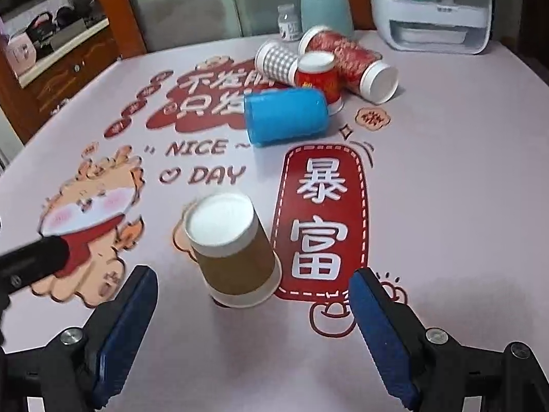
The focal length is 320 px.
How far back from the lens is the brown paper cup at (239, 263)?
About 9.0 inches
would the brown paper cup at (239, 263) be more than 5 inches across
No
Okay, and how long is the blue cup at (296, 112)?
About 4.1 inches
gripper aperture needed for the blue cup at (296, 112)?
About 2.5 inches
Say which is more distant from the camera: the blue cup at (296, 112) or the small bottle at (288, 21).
The small bottle
